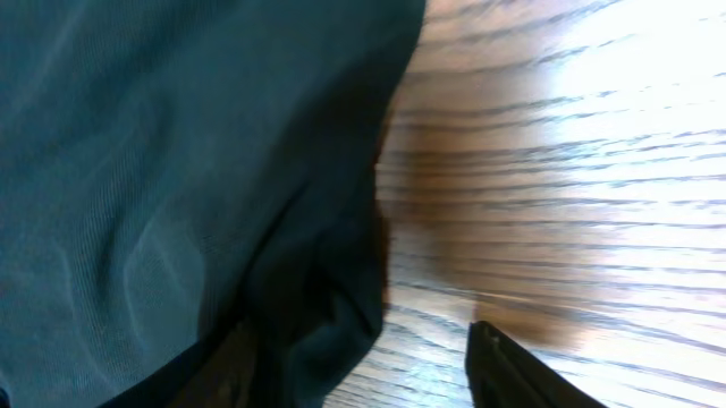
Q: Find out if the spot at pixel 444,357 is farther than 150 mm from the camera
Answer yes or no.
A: No
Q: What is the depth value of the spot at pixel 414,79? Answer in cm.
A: 10.1 cm
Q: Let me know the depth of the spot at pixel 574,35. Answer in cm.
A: 8.7 cm
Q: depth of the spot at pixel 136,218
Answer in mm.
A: 128 mm
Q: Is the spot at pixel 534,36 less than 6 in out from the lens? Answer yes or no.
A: Yes
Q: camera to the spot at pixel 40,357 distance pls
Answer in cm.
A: 15.5 cm
